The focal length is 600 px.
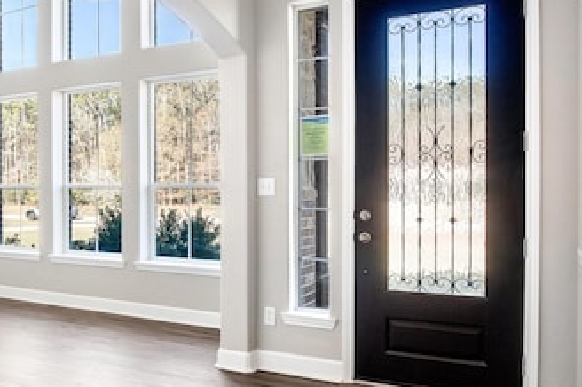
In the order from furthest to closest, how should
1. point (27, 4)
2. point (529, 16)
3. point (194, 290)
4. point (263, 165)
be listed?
point (27, 4)
point (194, 290)
point (263, 165)
point (529, 16)

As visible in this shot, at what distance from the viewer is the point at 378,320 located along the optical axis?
159 inches

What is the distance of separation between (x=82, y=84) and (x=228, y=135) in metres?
2.61

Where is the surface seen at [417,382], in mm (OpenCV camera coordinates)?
(752, 1156, 3968)

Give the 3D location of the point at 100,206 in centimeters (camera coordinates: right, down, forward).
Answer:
(-202, 14, 615)

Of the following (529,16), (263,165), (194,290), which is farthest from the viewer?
(194,290)

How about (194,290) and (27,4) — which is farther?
(27,4)

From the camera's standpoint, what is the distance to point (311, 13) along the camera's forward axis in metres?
4.27

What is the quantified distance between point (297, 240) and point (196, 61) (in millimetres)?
2101

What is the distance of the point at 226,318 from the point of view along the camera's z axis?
14.2ft

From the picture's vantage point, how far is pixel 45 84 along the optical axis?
20.5 feet

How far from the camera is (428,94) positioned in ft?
12.8

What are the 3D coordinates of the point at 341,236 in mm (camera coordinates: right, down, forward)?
(314, 282, 4121)

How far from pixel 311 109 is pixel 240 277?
4.21 feet

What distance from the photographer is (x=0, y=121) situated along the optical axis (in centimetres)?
685

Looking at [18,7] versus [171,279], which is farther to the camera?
[18,7]

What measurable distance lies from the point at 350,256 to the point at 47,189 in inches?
149

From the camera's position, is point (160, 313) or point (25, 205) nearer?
point (160, 313)

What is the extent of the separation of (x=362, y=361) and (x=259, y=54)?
7.19 ft

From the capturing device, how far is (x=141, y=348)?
465 cm

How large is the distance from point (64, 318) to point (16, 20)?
3.62 metres

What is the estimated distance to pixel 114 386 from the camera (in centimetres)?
380

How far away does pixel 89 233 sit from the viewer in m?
6.24
